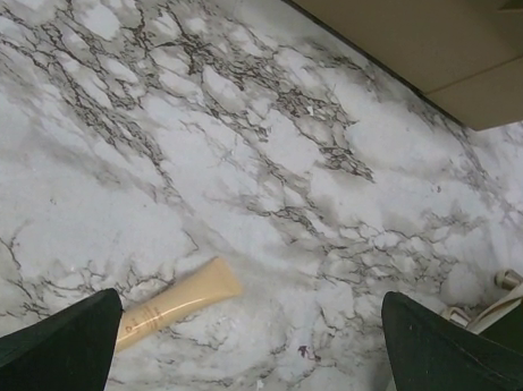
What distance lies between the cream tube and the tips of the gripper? 14.7 centimetres.
